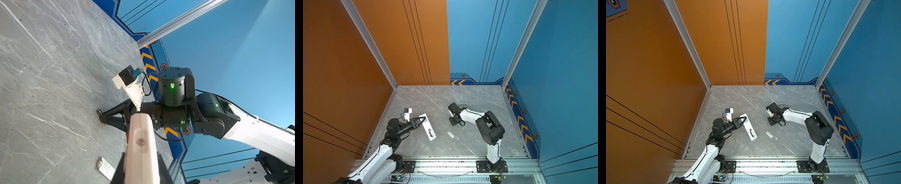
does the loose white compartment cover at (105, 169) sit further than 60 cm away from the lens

no

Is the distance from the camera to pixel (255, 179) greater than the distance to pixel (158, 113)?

yes

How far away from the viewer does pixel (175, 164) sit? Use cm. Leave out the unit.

75

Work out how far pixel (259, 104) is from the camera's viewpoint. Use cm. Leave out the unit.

69

